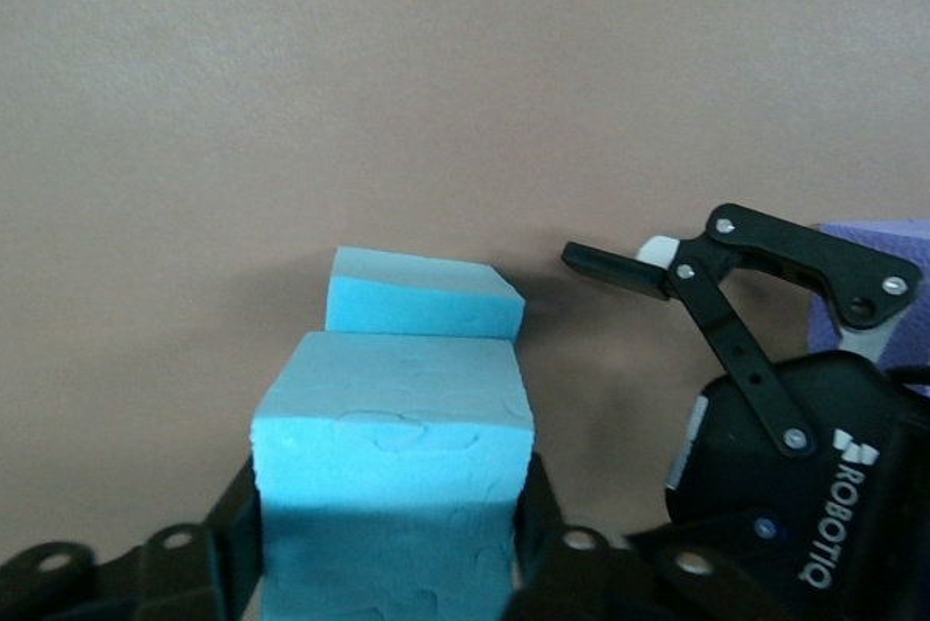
In the wrist camera image, the vertical offset of the block @ <383, 293> from the gripper's pointing line is 4.8 centimetres up.
To be in line with the block @ <383, 293>, the fingertips should slide 0.5 centimetres left.
